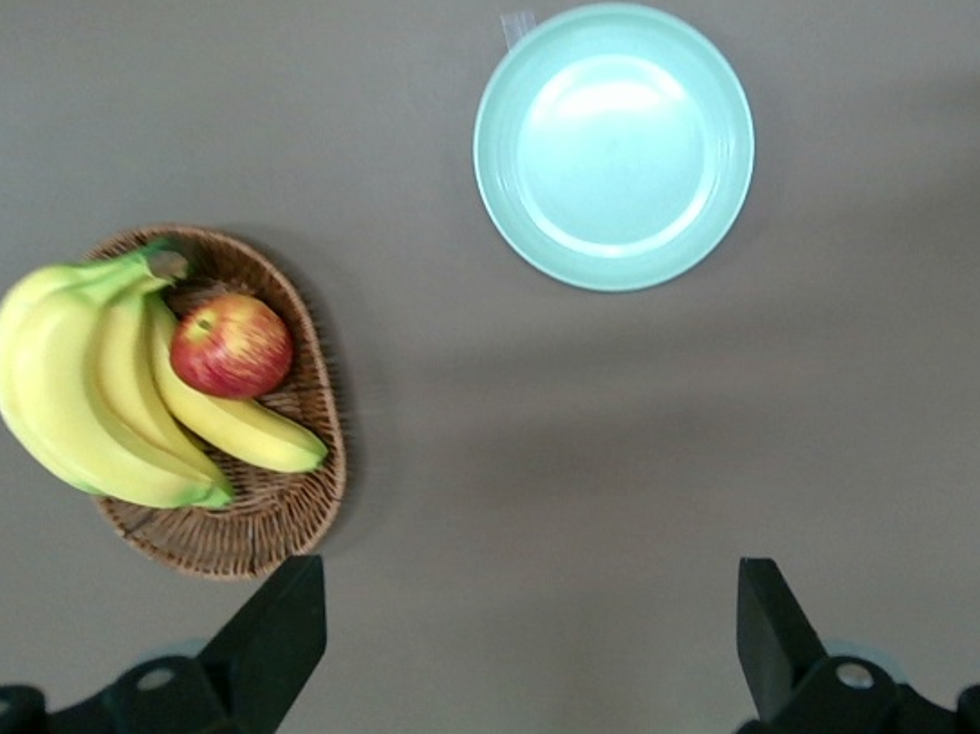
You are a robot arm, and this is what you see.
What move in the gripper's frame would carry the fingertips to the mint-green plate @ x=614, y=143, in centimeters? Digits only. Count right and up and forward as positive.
+3.6, +15.2, +35.8
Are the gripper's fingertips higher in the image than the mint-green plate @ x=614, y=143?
no
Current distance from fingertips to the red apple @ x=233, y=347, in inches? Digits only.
14.9
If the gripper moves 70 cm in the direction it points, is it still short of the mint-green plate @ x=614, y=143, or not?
no
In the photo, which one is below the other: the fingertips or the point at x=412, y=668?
the point at x=412, y=668
